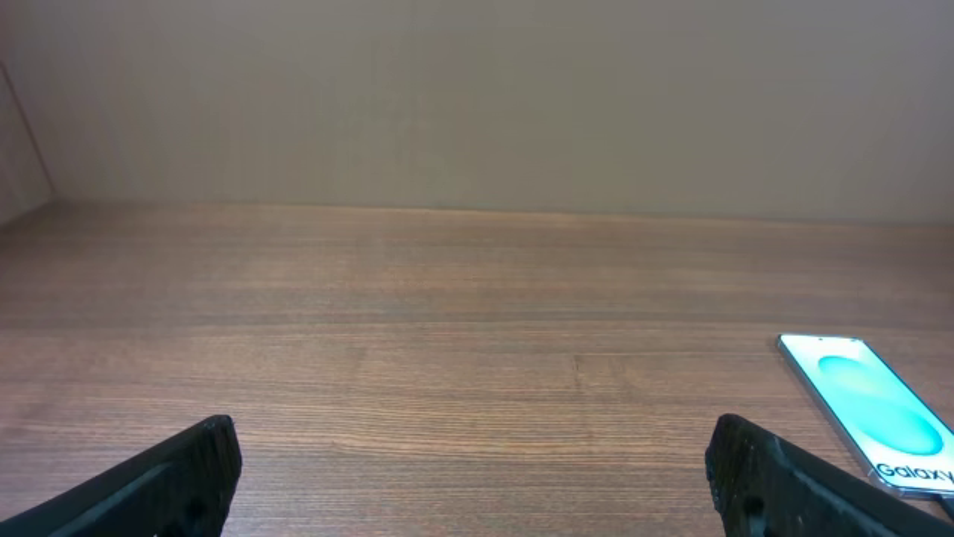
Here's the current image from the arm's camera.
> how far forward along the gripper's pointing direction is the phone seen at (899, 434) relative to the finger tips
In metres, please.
0.164 m
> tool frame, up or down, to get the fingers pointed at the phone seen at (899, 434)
down
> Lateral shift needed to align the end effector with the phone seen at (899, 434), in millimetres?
276 mm right
